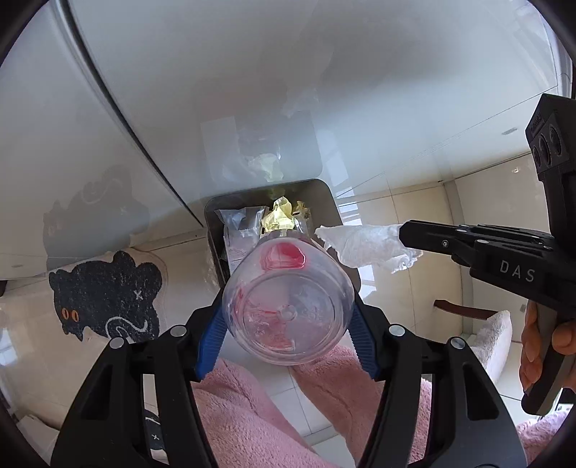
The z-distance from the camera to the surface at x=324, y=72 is 9.7 cm.
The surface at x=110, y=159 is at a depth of 11.3 cm.
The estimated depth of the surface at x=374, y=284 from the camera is 77.8 cm.
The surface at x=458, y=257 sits 10.0 cm from the camera.
